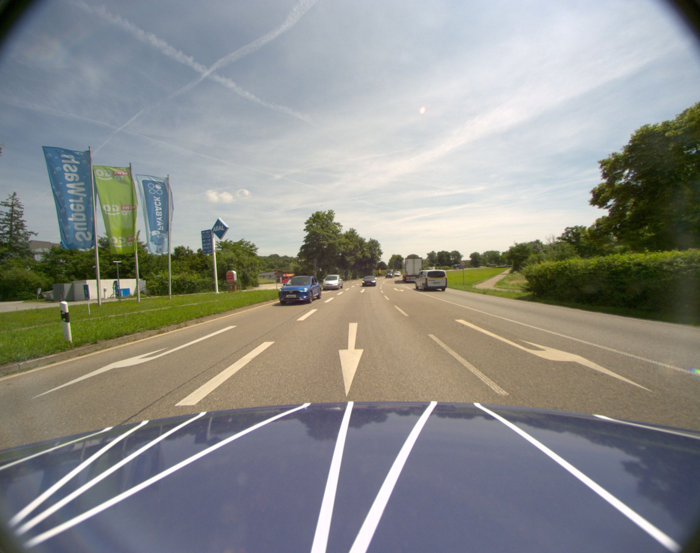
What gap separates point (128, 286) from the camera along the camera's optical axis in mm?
31773

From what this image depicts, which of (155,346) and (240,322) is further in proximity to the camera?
(240,322)

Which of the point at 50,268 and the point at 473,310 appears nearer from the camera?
the point at 473,310

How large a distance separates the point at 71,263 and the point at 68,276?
5093mm

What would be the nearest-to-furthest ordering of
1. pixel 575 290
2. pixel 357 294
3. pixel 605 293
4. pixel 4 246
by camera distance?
pixel 605 293 → pixel 575 290 → pixel 357 294 → pixel 4 246

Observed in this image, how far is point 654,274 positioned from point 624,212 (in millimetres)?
9628

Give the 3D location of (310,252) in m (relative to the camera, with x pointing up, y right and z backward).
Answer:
(4.96, -7.42, -45.11)

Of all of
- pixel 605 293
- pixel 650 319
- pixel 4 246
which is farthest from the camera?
pixel 4 246

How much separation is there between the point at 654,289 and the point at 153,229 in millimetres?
27043

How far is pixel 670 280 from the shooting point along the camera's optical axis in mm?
7282

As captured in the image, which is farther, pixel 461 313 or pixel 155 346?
pixel 461 313

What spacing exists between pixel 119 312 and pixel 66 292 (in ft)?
84.8

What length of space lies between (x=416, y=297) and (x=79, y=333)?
1543 cm

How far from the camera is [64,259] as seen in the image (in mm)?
40450

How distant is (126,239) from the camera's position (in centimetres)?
1676

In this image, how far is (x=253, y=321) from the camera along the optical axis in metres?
9.82

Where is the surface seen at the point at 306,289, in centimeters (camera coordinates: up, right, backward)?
(-57, -260, -1433)

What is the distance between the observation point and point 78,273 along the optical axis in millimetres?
40692

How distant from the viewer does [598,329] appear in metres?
6.77

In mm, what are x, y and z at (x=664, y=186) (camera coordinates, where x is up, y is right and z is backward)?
(4530, 15344, -12043)

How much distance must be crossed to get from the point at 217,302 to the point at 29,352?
34.0 ft

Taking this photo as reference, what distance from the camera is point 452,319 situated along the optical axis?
28.3ft

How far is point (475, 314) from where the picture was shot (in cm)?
955
